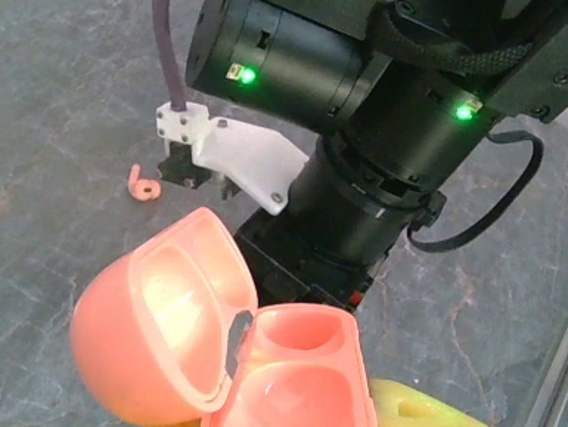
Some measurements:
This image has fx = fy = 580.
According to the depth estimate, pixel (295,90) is 20.7 cm from the camera.
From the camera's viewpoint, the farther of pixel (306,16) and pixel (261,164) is pixel (261,164).
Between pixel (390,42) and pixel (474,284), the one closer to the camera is pixel (390,42).
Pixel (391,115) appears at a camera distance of 22.9 cm.
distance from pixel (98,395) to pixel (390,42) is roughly 16.0 cm
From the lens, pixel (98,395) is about 6.6 cm away.
